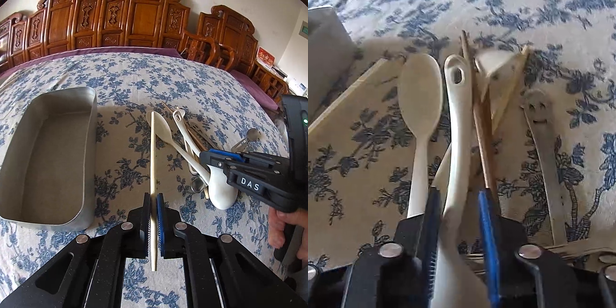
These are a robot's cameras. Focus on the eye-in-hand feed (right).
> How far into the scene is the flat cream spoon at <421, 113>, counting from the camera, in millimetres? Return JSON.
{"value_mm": 175}
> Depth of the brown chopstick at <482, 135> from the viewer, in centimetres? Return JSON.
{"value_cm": 14.9}
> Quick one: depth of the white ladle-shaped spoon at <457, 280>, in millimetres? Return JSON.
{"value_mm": 102}
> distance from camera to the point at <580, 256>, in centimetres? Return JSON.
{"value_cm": 11.7}
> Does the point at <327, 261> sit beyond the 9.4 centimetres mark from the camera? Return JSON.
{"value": true}
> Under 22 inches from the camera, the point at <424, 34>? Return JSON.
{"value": true}
